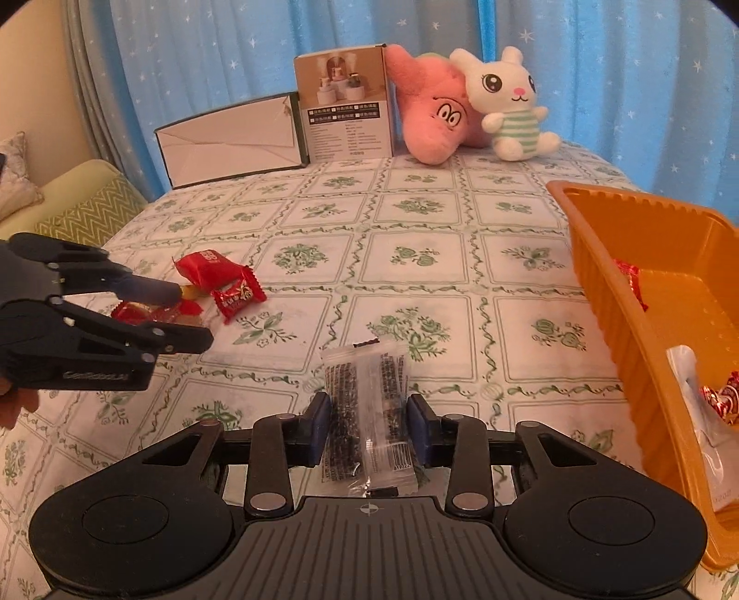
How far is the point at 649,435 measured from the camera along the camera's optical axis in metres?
0.117

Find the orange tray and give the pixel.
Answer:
(596, 277)

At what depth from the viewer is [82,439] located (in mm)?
177

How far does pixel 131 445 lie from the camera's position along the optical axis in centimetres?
17.4

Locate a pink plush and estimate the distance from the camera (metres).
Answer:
(434,116), 0.432 metres

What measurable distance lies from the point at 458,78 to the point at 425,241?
1.073 ft

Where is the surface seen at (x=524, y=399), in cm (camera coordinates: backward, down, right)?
(-17.3, 4.4, 8.6)

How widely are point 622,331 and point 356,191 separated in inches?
13.06

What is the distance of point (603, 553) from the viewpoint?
36mm

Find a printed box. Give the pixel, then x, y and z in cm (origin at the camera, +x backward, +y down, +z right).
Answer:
(347, 102), at (-44.4, -32.4, -3.0)

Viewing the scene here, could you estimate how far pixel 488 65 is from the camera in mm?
375

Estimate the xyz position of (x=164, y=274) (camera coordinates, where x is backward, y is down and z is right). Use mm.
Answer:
(-324, -49, -217)

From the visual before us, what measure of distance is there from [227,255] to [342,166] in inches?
9.81

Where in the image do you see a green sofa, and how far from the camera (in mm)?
(93, 203), 887 mm

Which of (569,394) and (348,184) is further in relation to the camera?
(348,184)

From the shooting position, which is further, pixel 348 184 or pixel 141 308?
pixel 348 184

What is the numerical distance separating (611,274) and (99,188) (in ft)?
4.691

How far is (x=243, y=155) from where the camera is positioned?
49.7 cm

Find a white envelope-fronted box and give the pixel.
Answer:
[231,139]

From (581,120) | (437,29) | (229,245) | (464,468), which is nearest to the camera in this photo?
(464,468)

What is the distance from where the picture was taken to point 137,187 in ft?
3.774

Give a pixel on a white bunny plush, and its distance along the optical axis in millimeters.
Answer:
[508,106], 389 millimeters

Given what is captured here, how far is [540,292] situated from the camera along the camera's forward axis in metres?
0.234
